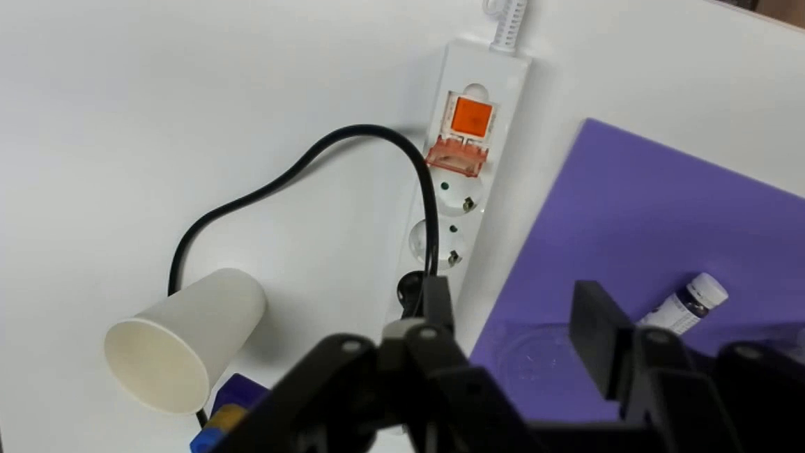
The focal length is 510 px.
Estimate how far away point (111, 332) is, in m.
0.38
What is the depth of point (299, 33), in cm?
35.4
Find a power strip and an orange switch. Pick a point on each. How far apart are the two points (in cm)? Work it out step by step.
Power strip: pixel (484, 74), depth ≈ 29.8 cm
Orange switch: pixel (472, 116), depth ≈ 31.3 cm
Difference across the image ≈ 2.1 cm
Depth difference = 31.3 - 29.8 = 1.5 cm
Straight-line distance = sqrt(difference across the image^2 + depth difference^2) = sqrt(2.1^2 + 1.5^2) = 2.6 cm
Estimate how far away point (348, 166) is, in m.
0.39
